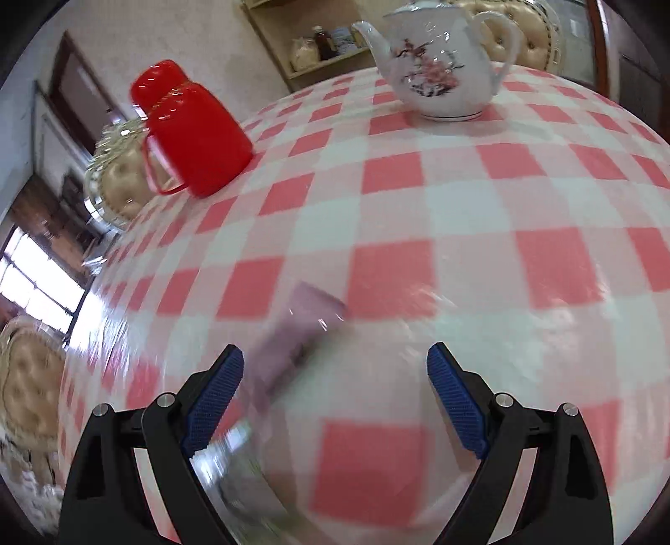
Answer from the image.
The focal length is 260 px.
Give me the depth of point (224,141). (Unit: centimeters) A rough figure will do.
31
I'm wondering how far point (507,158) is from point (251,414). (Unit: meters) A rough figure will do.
0.28
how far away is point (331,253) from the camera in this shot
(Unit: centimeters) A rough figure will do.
18
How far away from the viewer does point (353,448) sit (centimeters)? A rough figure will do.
11
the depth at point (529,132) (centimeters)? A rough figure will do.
18
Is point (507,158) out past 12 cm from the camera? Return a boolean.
true
